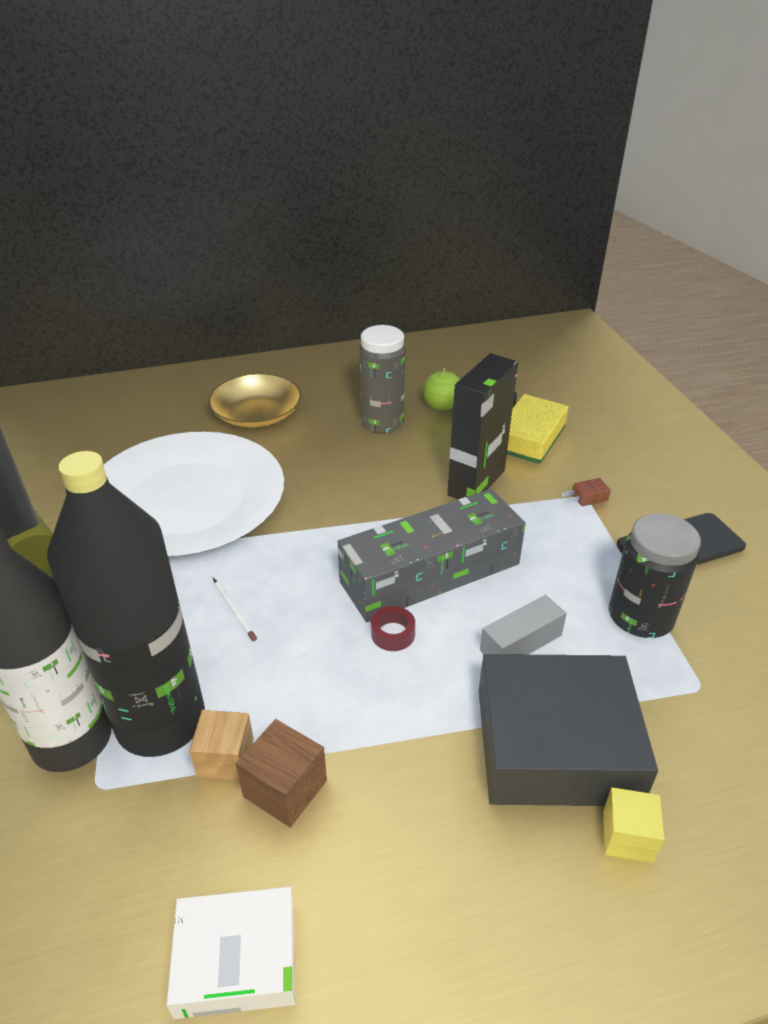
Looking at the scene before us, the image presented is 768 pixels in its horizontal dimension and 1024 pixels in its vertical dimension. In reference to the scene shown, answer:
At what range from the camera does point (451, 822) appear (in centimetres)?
68.4

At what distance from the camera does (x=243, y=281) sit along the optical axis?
1245 mm

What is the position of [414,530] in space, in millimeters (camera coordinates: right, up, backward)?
(34, -21, -878)

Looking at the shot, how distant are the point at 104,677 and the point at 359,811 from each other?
0.251m

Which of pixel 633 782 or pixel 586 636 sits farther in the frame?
pixel 586 636

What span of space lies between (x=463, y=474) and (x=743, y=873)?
529 mm

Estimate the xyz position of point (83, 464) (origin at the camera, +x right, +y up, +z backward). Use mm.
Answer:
(-218, 34, -566)

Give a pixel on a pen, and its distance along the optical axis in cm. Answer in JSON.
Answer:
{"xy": [235, 610], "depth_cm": 86.6}

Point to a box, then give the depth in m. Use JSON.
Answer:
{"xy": [232, 953], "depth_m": 0.575}

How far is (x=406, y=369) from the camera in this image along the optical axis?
128.6 cm

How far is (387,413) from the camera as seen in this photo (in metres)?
1.114

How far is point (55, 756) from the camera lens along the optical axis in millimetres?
706

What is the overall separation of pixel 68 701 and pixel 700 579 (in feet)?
2.269

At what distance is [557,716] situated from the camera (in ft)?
2.289

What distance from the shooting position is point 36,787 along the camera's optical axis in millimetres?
711

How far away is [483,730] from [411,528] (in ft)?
0.795

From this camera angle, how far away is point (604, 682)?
0.726 meters

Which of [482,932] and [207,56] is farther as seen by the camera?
[207,56]

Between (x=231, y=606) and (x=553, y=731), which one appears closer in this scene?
(x=553, y=731)
